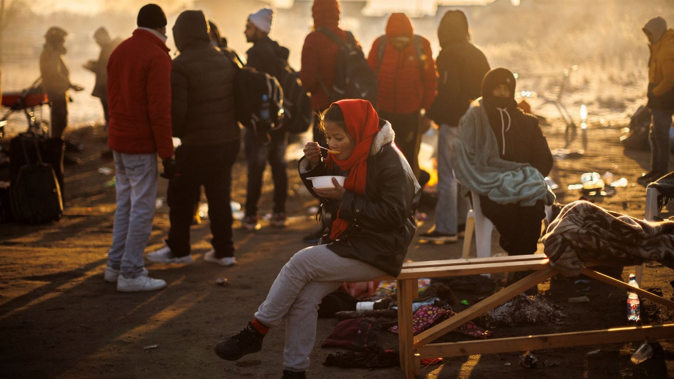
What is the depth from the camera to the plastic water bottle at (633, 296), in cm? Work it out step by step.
Edges: (632, 274), (634, 321)
True span parallel to the image plane: about 32.5 cm
Span in pixels = sqrt((634 - 632)^2 + (321 - 274)^2) = 47 px
Focal length: about 650 px
Depth = focal length * true span / span in pixels = 650 * 32.5 / 47 = 449.5 cm
